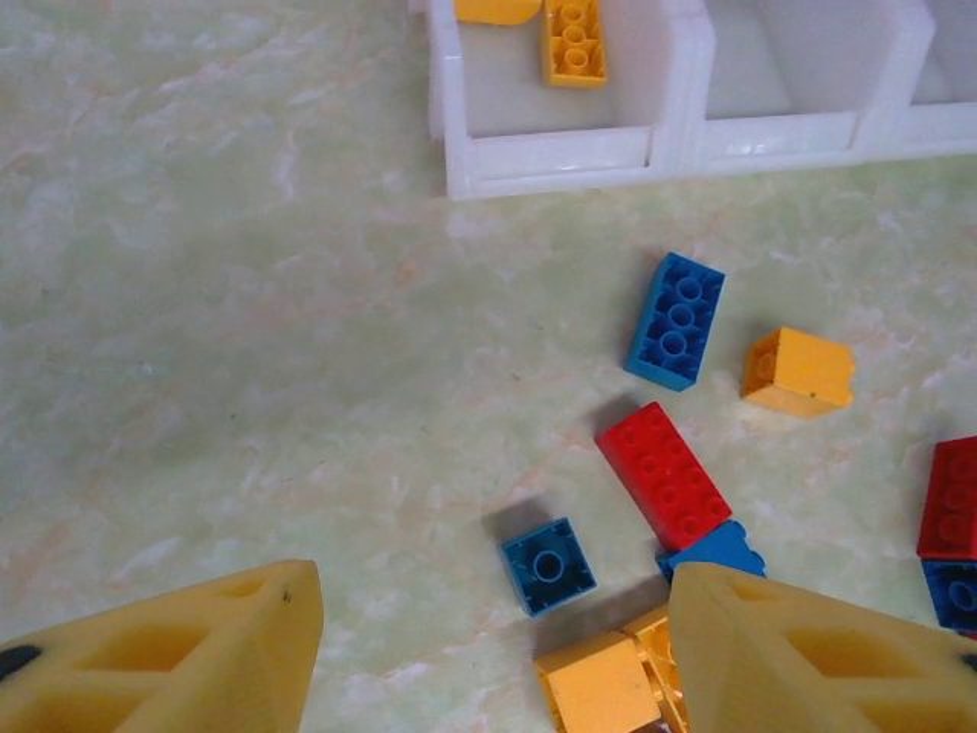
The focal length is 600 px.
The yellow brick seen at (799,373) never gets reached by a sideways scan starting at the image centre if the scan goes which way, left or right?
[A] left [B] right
[A] left
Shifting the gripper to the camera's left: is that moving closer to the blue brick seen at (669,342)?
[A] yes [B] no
[B] no
